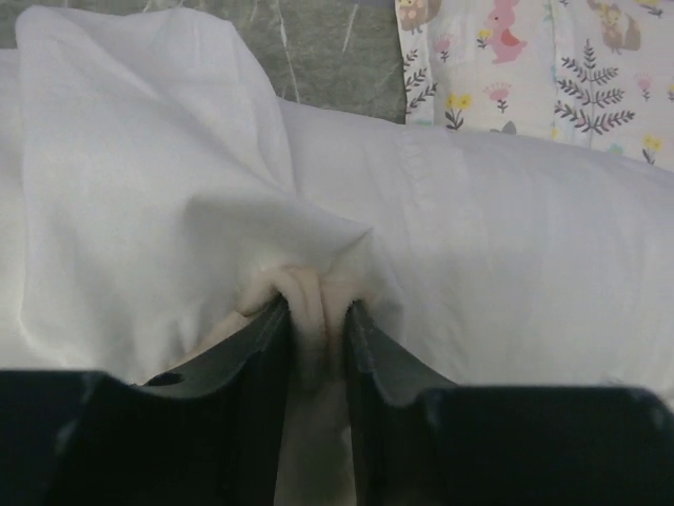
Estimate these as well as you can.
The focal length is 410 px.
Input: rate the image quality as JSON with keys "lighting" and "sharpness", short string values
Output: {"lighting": "dim", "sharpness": "slightly soft"}
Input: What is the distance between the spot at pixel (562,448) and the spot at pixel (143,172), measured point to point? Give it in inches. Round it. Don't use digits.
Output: Five inches
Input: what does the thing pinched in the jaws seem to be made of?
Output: soft woven fabric
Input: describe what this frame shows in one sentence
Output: A dark two-jawed gripper is pinching a fold of whitish cloth over a plump white pillow-like object, with a grey surface and a fabric printed with animals and plants behind it.
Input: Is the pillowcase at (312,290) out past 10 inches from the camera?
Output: No
